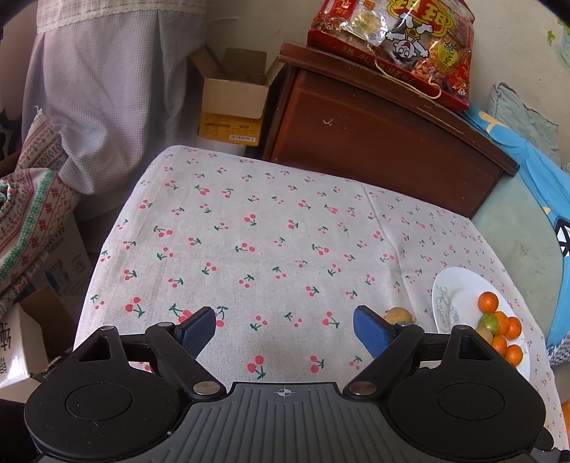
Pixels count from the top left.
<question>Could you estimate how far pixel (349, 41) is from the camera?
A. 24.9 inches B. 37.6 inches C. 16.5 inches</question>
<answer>C. 16.5 inches</answer>
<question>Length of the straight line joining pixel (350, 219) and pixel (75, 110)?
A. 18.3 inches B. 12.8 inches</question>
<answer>A. 18.3 inches</answer>
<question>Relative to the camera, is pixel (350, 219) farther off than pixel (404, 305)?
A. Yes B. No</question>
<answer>A. Yes</answer>
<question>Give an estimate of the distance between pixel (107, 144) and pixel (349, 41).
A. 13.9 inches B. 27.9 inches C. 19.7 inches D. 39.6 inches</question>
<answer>C. 19.7 inches</answer>
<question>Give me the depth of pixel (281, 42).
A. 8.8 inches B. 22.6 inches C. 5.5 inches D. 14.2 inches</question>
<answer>B. 22.6 inches</answer>
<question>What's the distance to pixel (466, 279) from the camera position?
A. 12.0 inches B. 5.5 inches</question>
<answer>A. 12.0 inches</answer>
